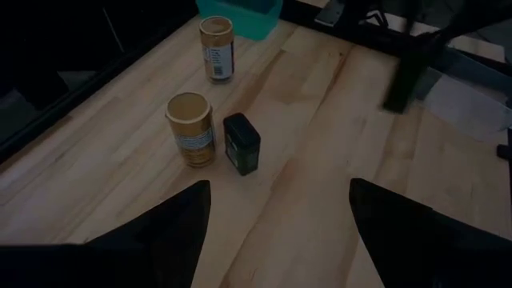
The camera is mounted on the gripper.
Prompt: pointing line of jaws within 50 mm of the tan-lidded jar at (189, 107)
Answer in JSON.
Response: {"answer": false}

Prompt: How deep is the tan-lidded jar at (189, 107) relative to the fingertips, in the gripper's pointing direction in mm? No need to be exact. Answer in JSON.
Response: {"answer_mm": 239}

